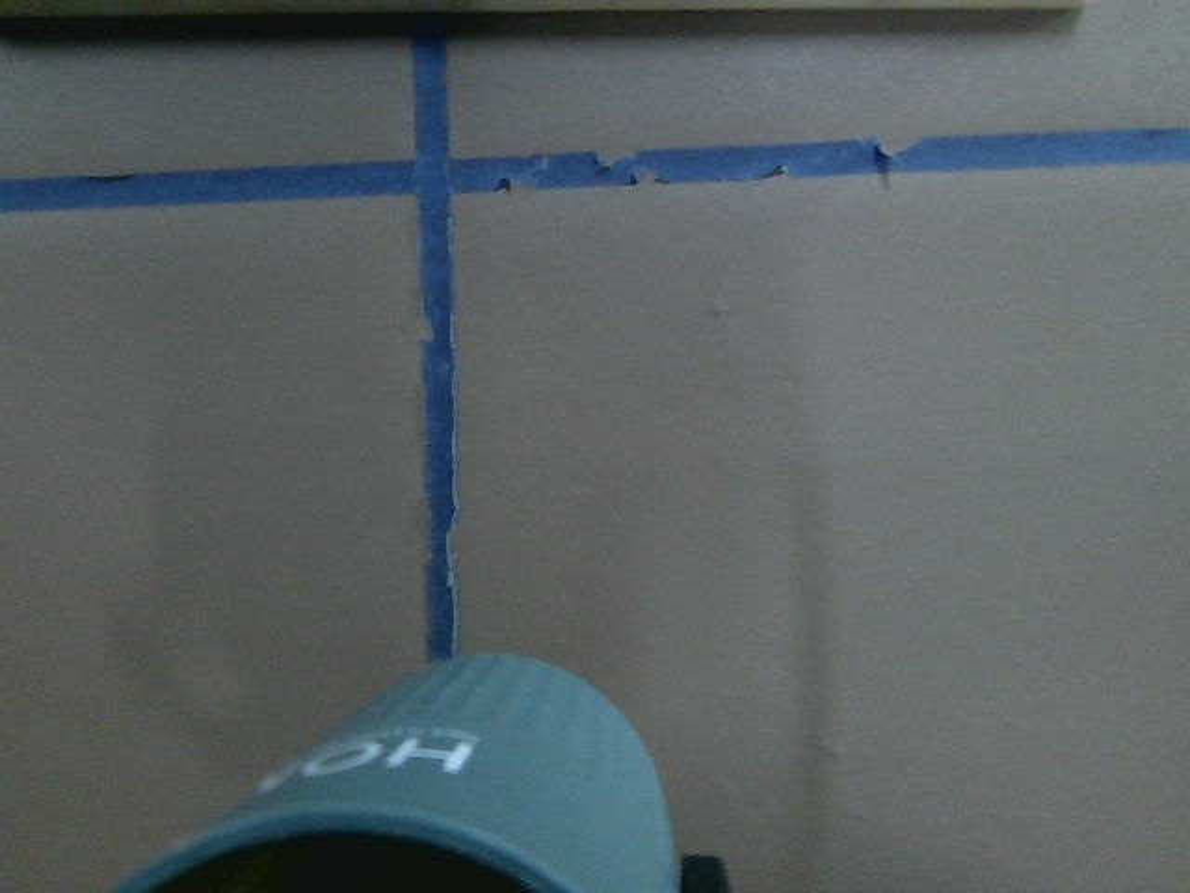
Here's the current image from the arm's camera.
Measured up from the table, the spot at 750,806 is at 0.0 centimeters.
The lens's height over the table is 24.2 centimeters.
